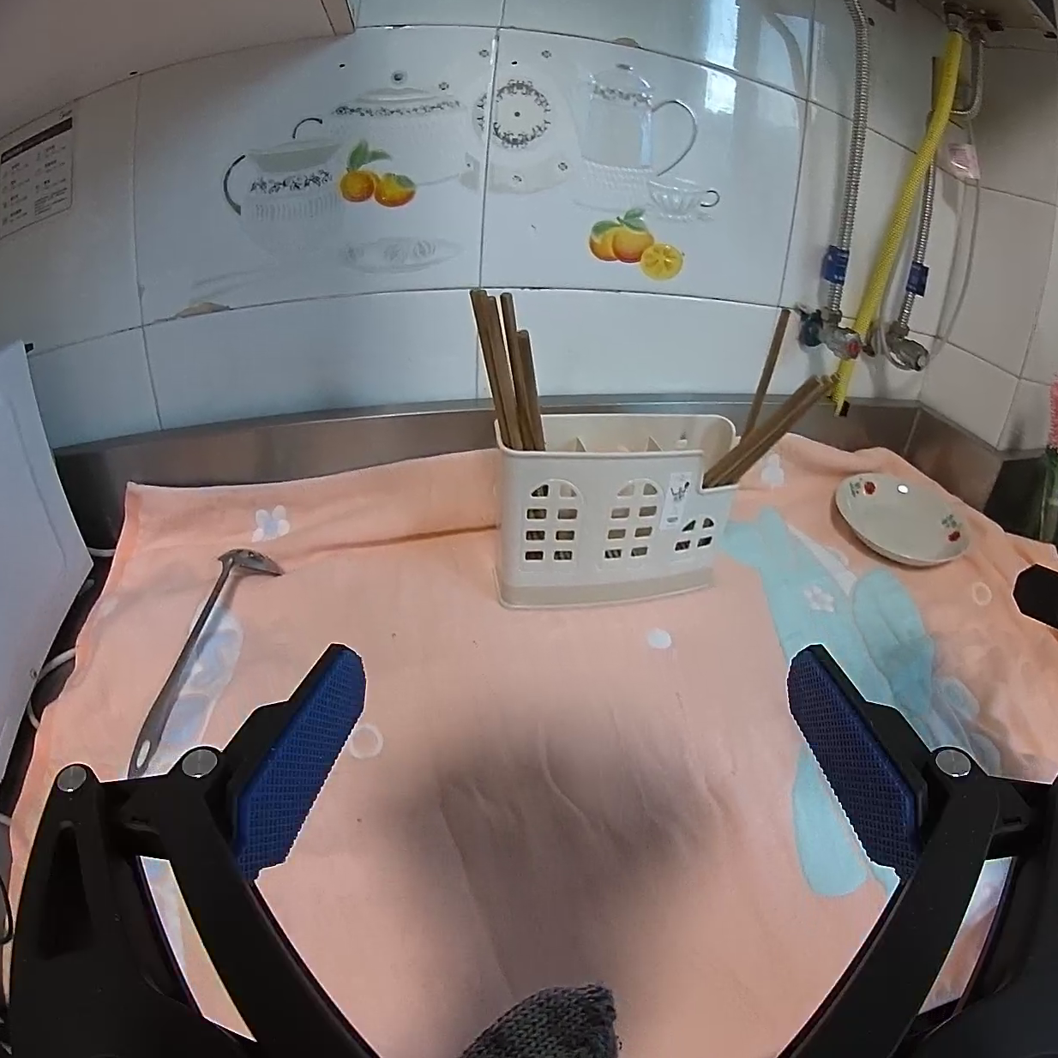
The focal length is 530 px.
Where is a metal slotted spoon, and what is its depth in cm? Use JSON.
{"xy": [183, 660], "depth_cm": 30.0}
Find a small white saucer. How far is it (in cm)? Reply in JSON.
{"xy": [904, 516], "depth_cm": 57.9}
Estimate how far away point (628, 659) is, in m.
0.388
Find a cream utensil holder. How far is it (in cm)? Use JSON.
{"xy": [612, 512], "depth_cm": 39.1}
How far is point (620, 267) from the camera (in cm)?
47.1
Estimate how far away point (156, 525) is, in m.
0.403
